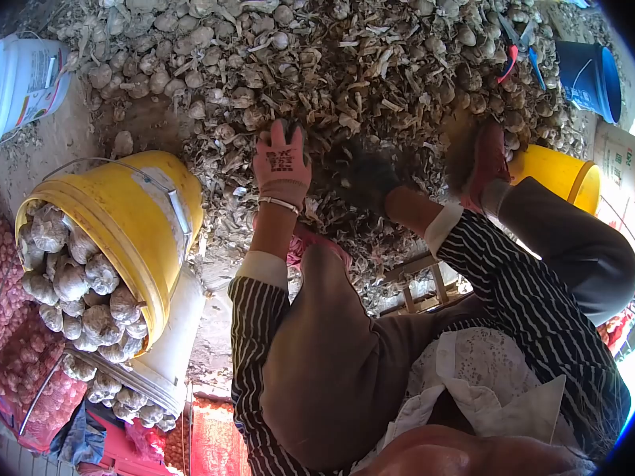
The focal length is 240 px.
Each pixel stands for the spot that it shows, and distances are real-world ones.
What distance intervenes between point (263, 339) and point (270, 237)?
5.92 inches

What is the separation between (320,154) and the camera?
457 mm

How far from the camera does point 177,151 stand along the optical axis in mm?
429

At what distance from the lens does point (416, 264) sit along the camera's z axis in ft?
2.138

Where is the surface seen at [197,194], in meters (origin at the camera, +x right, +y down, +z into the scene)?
(-0.245, -0.089, 0.449)

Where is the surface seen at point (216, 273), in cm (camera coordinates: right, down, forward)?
(-27.1, 9.7, 61.2)

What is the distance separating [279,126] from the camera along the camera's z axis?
0.363 m

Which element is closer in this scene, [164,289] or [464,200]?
[164,289]

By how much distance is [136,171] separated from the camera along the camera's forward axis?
0.286 meters

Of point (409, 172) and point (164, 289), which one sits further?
point (409, 172)

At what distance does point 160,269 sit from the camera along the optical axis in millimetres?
265

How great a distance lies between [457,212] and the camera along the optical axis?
12.05 inches

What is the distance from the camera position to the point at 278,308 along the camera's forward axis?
354 mm

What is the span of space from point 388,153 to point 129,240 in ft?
1.607

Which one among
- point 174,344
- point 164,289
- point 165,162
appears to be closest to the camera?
point 164,289

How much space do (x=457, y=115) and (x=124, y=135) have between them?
74.4cm

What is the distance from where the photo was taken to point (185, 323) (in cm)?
49.7

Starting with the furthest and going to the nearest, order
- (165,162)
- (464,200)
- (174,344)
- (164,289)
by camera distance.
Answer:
(464,200) → (174,344) → (165,162) → (164,289)

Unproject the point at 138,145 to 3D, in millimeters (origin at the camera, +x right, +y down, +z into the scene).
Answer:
(-394, -206, 402)

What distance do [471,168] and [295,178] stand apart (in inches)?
17.80

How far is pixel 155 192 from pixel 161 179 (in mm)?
43

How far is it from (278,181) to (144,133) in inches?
13.69
